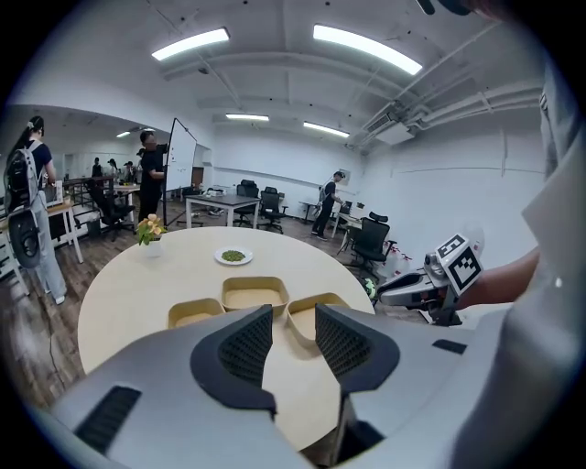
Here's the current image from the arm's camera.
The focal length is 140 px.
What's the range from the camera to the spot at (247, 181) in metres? 3.40 m.
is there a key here No.
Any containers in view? Yes.
